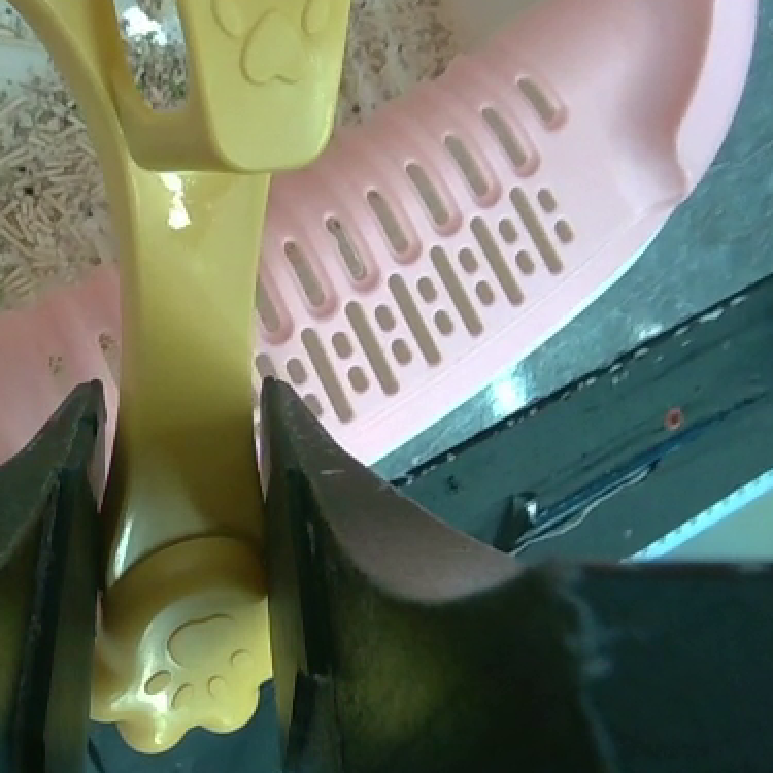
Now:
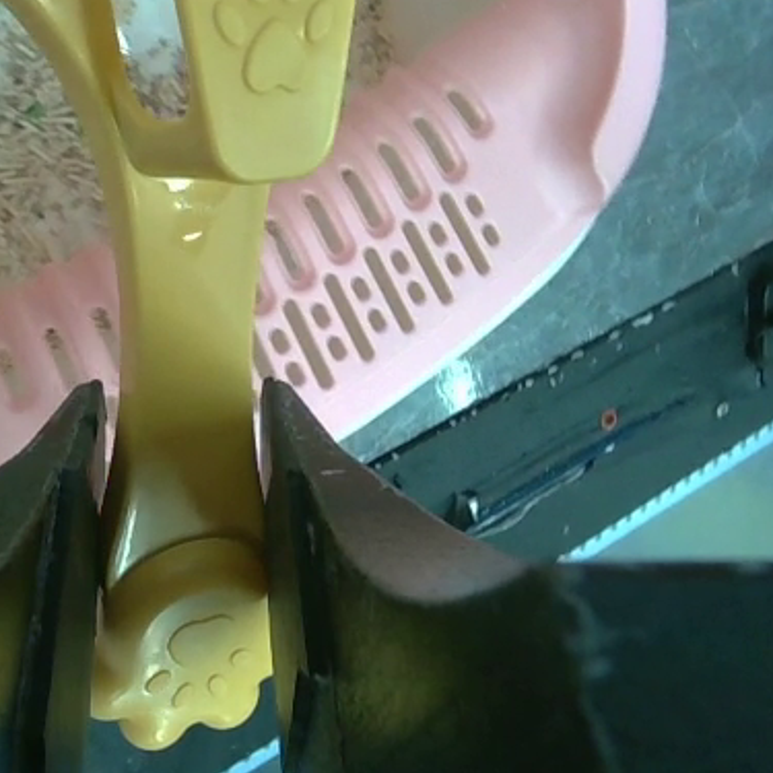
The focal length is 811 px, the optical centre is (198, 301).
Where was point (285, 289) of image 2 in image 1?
[348, 291]
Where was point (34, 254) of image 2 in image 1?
[82, 254]
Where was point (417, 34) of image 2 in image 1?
[477, 19]
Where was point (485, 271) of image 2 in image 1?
[557, 269]
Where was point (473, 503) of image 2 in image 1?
[531, 506]
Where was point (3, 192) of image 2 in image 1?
[51, 190]
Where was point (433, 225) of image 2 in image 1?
[503, 222]
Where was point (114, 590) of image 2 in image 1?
moved
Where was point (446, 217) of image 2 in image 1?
[516, 213]
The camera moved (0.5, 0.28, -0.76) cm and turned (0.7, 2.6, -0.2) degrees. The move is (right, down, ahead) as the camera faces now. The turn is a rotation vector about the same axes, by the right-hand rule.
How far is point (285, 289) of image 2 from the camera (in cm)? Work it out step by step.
Same point in image 1: (348, 291)
Lens distortion: small
Corrected for the turn = (348, 291) rotated by (-0.7, -2.6, 0.2) degrees = (310, 301)
Parallax in x = 310 - 285 = 25 px
Pixels from centre = 310 - 198 = 112 px
Depth = (focal length * move right - pixels from centre * move ahead) / parallax = (811 * 0.5 - 112 * (-0.76)) / 25 = (405.5 - (-85.12)) / 25 = 490.62 / 25 = 19.6 cm
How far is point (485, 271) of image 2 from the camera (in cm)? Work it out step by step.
Same point in image 1: (557, 269)
Lens distortion: small
Corrected for the turn = (557, 269) rotated by (-0.7, -2.6, 0.2) degrees = (514, 281)
Parallax in x = 514 - 485 = 29 px
Pixels from centre = 514 - 198 = 316 px
Depth = (focal length * move right - pixels from centre * move ahead) / parallax = (811 * 0.5 - 316 * (-0.76)) / 29 = (405.5 - (-240.16)) / 29 = 645.66 / 29 = 22.3 cm
